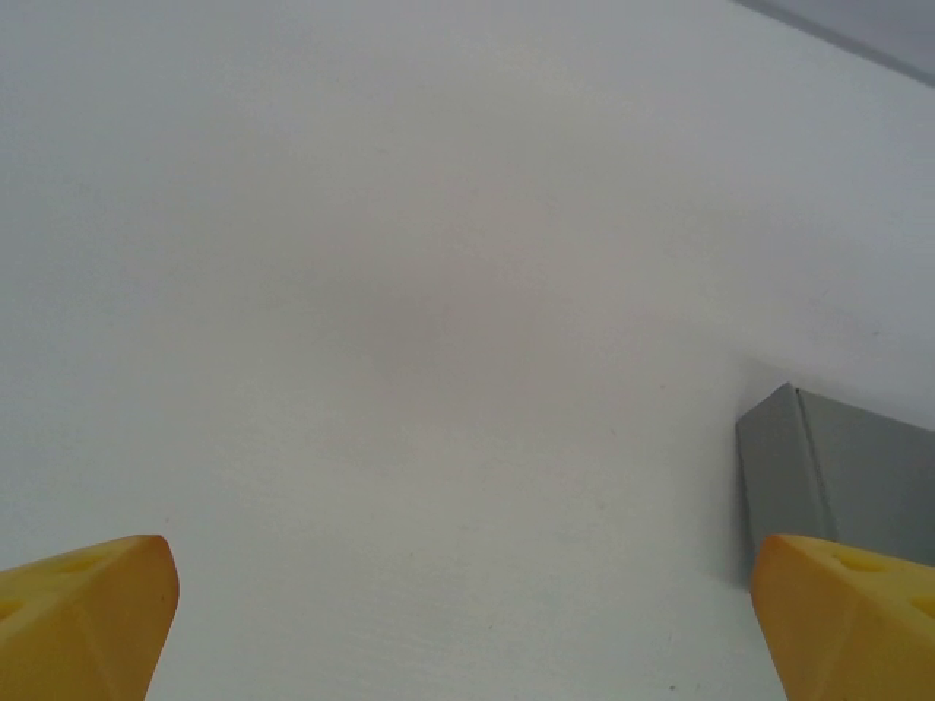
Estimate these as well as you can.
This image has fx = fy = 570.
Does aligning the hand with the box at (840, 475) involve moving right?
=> Yes
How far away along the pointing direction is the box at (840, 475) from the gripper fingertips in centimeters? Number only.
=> 12.7
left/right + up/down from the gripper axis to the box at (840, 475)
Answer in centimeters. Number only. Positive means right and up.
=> (15.7, -8.2)
